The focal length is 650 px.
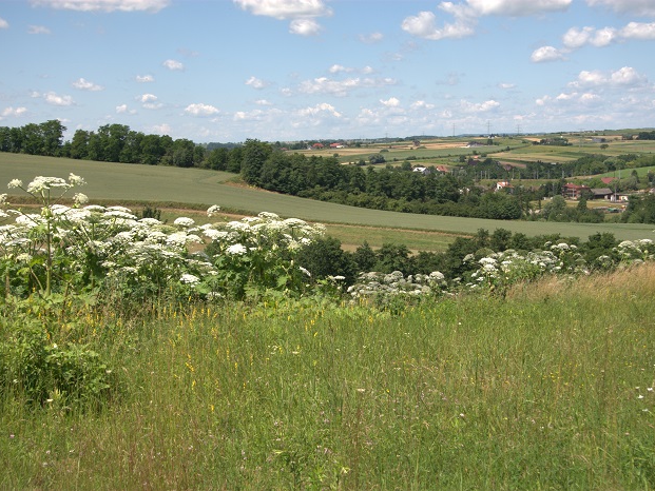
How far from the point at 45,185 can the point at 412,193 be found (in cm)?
6739

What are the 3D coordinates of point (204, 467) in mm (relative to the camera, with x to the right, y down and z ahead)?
(-728, 1309, 3812)

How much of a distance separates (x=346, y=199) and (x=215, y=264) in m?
62.5

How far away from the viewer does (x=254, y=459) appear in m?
3.91

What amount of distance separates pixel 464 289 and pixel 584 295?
1.75m

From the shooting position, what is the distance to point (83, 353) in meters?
5.05

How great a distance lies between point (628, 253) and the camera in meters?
13.0

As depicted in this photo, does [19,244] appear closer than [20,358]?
No

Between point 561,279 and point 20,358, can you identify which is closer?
point 20,358

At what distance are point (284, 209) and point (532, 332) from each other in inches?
1986

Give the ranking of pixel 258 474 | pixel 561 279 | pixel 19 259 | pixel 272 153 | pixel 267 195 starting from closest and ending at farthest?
pixel 258 474, pixel 19 259, pixel 561 279, pixel 267 195, pixel 272 153

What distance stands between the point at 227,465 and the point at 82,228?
15.5 ft

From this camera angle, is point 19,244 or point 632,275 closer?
point 19,244

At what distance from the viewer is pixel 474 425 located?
4.24 metres

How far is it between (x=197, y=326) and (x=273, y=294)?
71.6 inches

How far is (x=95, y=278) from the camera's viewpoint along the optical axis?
7422mm

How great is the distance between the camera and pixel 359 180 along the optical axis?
258 feet

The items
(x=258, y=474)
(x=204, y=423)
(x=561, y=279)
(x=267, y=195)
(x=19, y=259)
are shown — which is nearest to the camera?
(x=258, y=474)

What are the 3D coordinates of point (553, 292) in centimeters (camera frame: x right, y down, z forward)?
(330, 69, 948)

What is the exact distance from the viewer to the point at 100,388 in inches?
193

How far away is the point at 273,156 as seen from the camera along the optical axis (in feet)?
253

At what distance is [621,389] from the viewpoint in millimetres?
4766

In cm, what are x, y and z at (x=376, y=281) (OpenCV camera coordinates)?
(69, 52, 926)
